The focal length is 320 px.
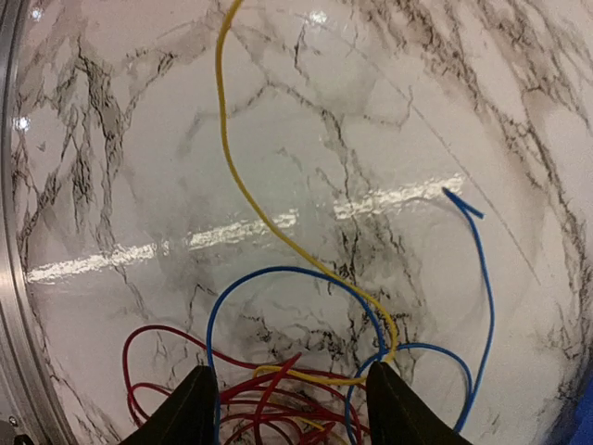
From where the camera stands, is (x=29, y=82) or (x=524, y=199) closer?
(x=524, y=199)

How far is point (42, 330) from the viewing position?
15.1 cm

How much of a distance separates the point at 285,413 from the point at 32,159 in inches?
8.14

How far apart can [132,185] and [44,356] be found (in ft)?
0.428

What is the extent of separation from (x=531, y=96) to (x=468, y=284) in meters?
0.107

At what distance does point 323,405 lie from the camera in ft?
0.445

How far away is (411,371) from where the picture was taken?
0.133 metres

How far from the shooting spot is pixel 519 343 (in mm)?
128

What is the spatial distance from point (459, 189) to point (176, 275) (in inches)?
5.42

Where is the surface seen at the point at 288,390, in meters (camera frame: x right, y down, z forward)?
(0.000, 0.081, 0.137)

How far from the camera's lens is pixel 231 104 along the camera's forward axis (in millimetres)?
142

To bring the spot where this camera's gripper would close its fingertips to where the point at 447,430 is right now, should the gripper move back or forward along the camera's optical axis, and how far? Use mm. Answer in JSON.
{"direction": "back", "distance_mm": 38}

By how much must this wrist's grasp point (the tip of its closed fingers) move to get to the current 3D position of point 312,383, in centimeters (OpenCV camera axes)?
(1.0, 2.4, 4.2)

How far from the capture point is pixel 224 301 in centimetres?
14.1

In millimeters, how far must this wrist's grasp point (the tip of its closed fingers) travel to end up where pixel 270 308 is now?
48

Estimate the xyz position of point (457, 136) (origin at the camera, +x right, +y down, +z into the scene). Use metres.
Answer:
(0.079, -0.039, 0.133)

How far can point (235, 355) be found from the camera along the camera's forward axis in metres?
0.140

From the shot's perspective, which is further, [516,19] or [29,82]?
[29,82]

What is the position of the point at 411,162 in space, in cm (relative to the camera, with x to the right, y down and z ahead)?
(5.5, -2.6, 13.5)

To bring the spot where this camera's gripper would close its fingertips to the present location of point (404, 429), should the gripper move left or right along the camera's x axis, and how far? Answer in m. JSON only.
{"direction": "right", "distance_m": 0.027}

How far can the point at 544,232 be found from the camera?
0.128 meters

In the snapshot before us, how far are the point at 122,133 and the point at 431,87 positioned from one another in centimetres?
15.6

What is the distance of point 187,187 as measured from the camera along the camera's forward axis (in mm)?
143

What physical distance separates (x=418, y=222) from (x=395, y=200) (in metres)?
0.015

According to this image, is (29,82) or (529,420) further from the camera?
(29,82)
